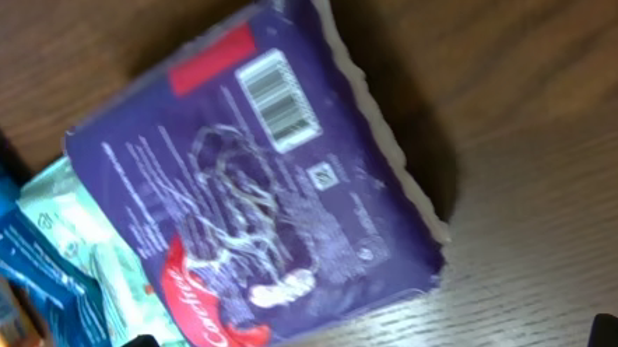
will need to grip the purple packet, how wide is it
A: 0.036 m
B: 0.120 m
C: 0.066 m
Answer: B
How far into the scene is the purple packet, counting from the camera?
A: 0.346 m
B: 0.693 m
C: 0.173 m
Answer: C
